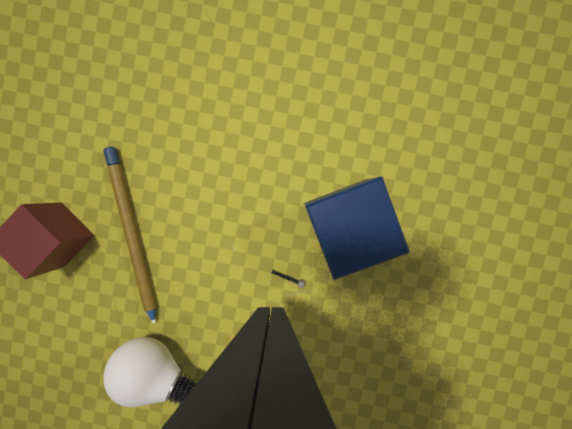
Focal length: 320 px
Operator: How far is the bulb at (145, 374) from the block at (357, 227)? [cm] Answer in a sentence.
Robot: The segment joining the bulb at (145, 374) and the block at (357, 227) has a length of 13.8 cm.
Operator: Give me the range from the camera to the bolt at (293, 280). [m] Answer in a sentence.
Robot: The distance between the lens and the bolt at (293, 280) is 0.195 m.
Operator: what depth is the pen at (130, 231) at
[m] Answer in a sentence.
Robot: The depth of the pen at (130, 231) is 0.193 m.
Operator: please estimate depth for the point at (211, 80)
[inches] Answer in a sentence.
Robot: Looking through the camera, the point at (211, 80) is about 7.5 in away.
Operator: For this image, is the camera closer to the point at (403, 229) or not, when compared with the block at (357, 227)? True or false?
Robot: False
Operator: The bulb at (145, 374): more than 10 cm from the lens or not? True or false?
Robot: True
